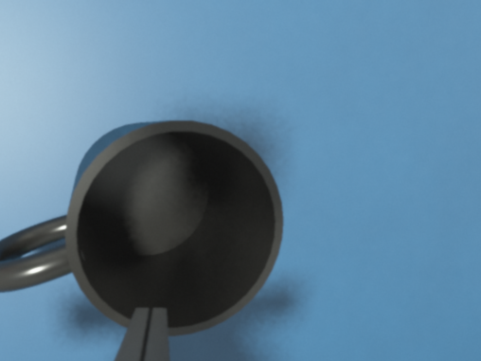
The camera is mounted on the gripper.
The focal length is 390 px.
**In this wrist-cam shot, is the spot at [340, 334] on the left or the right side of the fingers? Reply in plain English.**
Relative to the gripper, the spot at [340, 334] is on the right.

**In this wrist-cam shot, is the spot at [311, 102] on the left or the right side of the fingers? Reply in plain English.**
Relative to the gripper, the spot at [311, 102] is on the right.

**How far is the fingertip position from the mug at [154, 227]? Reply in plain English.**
From the end effector fingertips to the mug at [154, 227] it is 9.3 centimeters.

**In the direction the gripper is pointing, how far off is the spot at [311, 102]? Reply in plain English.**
Only counting the approach direction, the spot at [311, 102] is forward of the fingertip plane by 13.3 centimeters.

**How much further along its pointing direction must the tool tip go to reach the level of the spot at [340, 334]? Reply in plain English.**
The fingertips would draw even with the spot at [340, 334] after a forward move of 9.4 centimeters.

